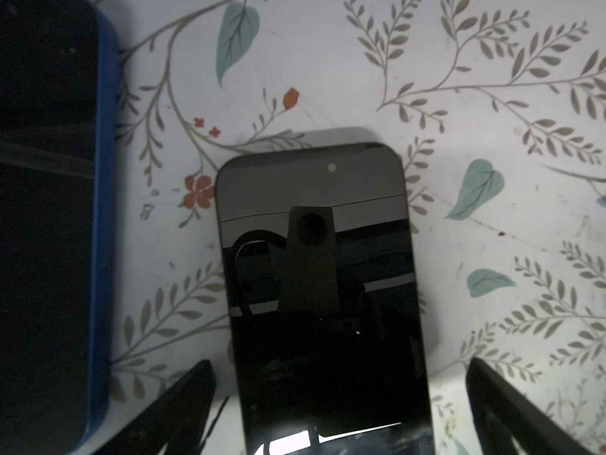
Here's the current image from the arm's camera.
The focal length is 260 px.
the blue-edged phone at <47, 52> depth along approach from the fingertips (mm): 39
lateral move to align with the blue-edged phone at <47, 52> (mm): 98 to the left
